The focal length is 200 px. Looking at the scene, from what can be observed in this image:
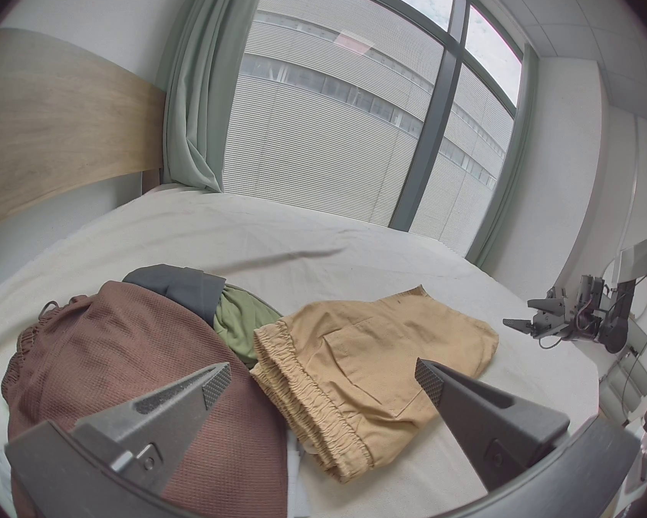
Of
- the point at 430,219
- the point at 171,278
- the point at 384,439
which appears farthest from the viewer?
the point at 430,219

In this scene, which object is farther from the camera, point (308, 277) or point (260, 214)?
point (260, 214)

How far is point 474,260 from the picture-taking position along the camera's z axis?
1683 millimetres

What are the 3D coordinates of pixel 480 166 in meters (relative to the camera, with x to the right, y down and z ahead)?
(1.364, -0.808, 1.357)

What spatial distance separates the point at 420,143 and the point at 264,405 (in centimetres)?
162.5

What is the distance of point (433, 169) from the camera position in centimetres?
127.5

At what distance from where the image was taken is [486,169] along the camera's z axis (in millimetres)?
1380

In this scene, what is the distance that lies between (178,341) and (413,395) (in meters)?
0.25

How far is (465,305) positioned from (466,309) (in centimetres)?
2.8

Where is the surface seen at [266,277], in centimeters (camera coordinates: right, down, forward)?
(-11.2, 3.6, 37.7)

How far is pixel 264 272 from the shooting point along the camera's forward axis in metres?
0.39

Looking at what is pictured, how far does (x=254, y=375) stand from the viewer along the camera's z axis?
6.88 inches

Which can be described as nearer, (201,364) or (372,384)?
(201,364)

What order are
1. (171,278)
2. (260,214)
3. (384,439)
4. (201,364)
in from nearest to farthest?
(384,439) < (201,364) < (171,278) < (260,214)

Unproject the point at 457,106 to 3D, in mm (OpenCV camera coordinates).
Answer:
(1001, -1135, 1079)

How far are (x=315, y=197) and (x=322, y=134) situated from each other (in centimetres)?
37.6

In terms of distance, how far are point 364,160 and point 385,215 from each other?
0.44 meters

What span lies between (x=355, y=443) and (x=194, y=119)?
45.32 inches

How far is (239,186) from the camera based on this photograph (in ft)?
3.33

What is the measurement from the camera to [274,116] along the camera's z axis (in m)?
0.91

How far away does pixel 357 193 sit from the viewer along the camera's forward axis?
126.9 cm

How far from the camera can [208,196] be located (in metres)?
0.81

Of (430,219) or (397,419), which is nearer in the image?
(397,419)
